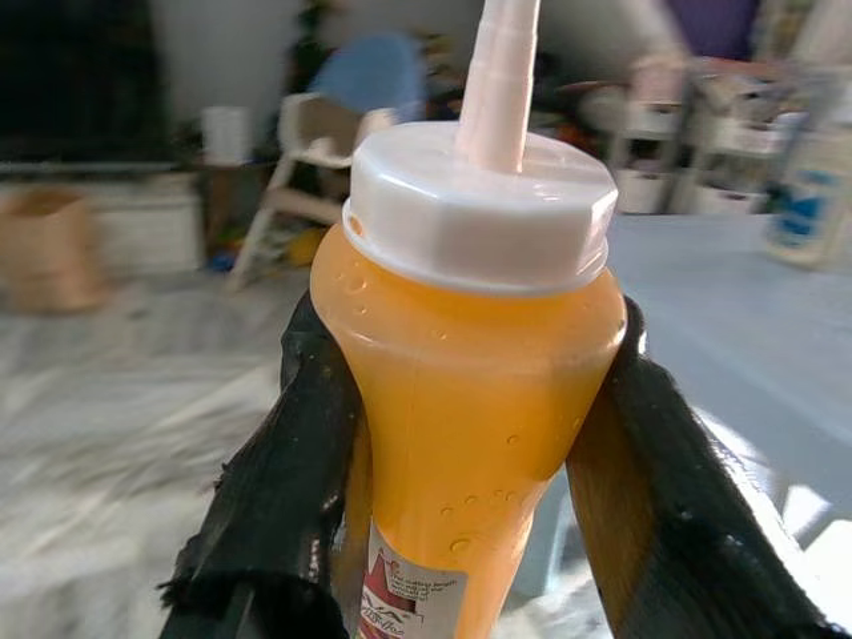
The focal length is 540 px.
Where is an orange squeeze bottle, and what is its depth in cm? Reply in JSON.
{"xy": [466, 293], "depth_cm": 6.4}
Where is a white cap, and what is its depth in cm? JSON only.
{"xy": [474, 205], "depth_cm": 5.8}
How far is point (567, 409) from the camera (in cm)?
7.1
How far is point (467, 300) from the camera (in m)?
0.064
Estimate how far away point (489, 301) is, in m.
0.064
